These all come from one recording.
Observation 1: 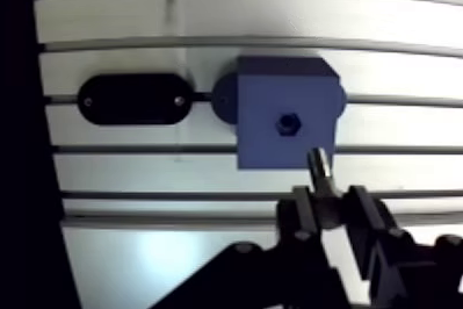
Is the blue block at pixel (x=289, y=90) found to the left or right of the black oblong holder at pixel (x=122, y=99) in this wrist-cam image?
right

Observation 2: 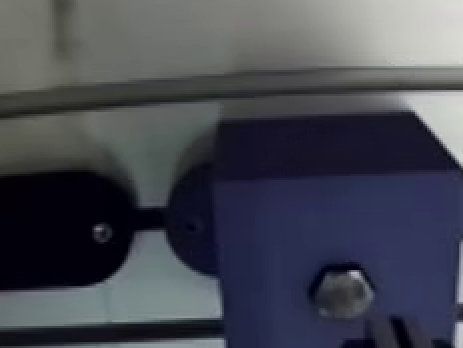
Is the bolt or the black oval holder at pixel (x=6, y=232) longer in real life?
the black oval holder

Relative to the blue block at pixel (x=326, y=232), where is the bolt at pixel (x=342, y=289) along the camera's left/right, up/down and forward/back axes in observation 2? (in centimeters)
0.5 cm to the right / 1.7 cm down / 0.6 cm forward

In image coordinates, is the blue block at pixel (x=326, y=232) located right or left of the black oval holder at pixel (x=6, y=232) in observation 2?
right

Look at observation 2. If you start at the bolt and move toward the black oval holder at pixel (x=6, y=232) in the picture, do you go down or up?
up

